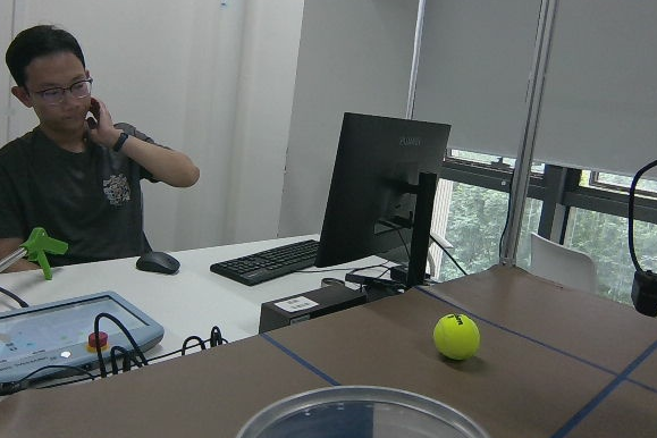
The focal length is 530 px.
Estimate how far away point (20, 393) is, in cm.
57.7
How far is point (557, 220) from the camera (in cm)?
265.6
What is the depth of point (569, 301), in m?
1.14
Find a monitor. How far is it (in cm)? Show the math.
Pixel: (378, 213)
Edge pixels: (372, 255), (395, 118)
Apparent span = √((395 - 372)² + (255 - 118)²) = 139 px
Actual span ≈ 31.6 cm
Depth = focal length × actual span / apparent span = 530 × 31.6 / 139 = 120.5 cm
